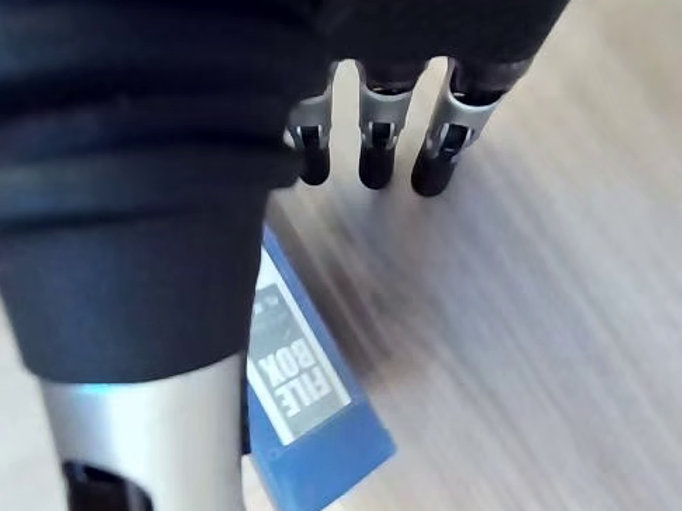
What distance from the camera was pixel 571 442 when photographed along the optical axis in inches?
6.30

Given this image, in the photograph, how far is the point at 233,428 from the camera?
64mm

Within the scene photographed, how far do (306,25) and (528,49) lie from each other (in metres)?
0.05

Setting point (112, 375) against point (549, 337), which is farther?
point (549, 337)

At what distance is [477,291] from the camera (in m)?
0.17

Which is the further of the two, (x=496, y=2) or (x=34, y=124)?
(x=496, y=2)

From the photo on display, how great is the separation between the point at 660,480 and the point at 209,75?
181 mm

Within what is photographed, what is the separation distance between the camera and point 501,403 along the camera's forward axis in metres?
0.18

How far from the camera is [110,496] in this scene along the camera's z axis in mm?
58

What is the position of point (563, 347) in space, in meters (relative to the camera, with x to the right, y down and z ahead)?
(0.078, 0.033, 0.153)

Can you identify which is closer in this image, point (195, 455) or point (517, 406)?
point (195, 455)

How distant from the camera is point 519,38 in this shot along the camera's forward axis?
3.28 inches

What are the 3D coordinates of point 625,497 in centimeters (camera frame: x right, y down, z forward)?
(10.2, 8.7, 15.2)

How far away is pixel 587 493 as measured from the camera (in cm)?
16.1

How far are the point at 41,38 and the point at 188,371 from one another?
4.2 cm

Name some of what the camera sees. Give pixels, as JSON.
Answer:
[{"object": "flat blue plastic folder", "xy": [316, 419]}]

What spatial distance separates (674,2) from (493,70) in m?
0.05

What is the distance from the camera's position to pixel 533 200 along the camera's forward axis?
143mm
